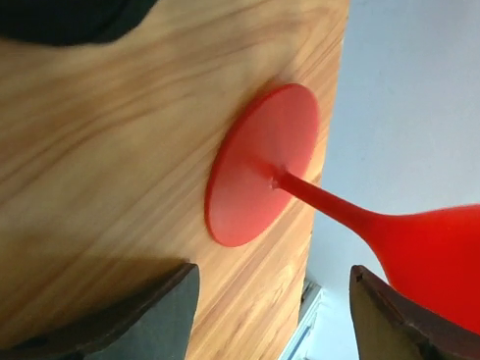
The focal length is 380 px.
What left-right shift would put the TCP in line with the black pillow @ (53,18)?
Estimate: 1.2 in to the left.
